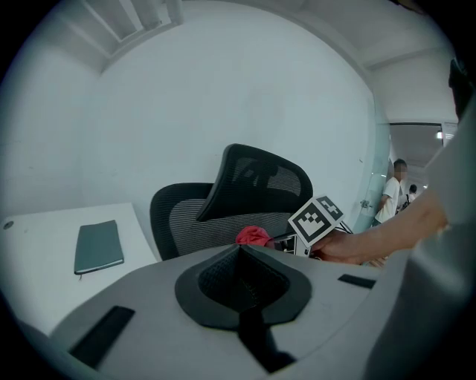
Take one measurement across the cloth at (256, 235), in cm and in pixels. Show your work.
Physical size ≈ 8.7 cm
Opposite edges: (238, 234), (270, 236)
Apparent size = √((270 − 238)² + (236 − 234)²) = 32 px
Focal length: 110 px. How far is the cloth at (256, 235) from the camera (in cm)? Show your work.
Distance from the camera = focal length × physical size / apparent size = 110 × 8.7 / 32 = 29.9 cm
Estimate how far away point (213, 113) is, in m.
0.49
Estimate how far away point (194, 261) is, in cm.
7.0
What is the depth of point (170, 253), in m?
0.20
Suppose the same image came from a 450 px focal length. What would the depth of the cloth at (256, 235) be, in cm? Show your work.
Distance from the camera = focal length × physical size / apparent size = 450 × 8.7 / 32 = 122.3 cm
